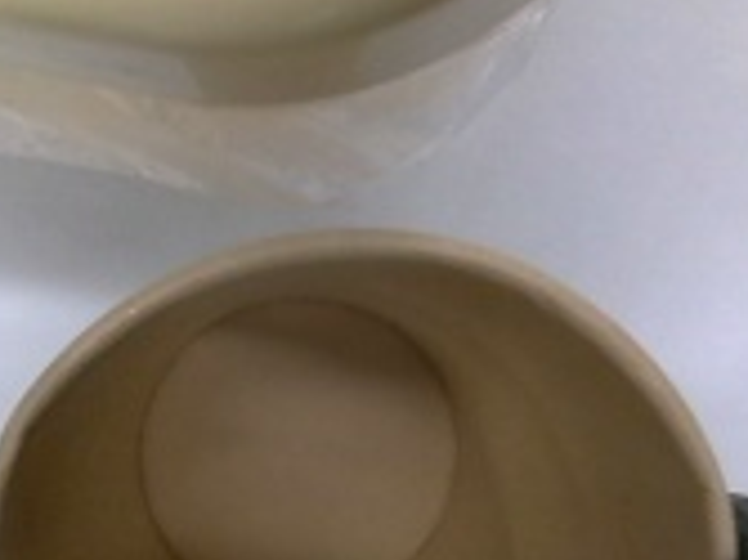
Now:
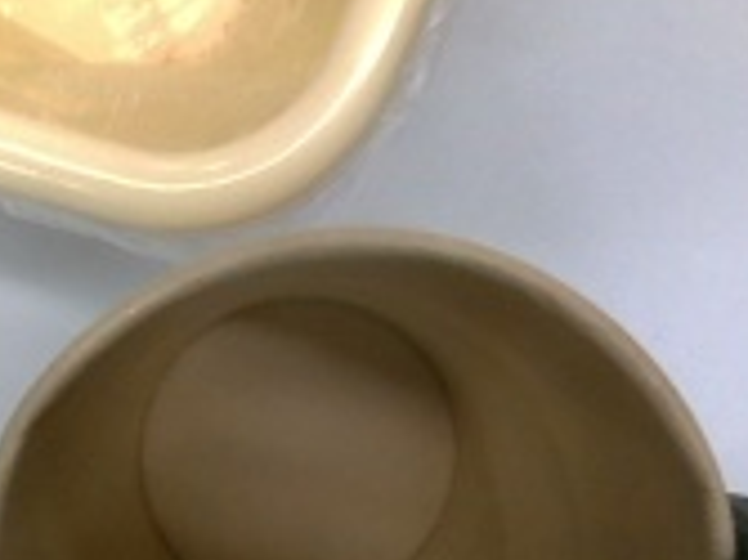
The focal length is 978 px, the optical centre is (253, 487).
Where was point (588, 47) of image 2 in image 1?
out of view
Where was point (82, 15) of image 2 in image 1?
out of view
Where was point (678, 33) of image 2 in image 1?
out of view
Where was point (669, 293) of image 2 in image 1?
out of view
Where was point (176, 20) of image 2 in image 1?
out of view
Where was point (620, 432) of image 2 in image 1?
on the gripper
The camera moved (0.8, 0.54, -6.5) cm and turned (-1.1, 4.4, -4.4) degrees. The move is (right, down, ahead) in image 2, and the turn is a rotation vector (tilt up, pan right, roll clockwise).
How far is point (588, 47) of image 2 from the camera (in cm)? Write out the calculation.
Match in image 1: out of view, so can't triangulate
Depth ~ 25.2 cm
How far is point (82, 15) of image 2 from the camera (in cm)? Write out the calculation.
Match in image 1: out of view, so can't triangulate
Depth ~ 24.0 cm
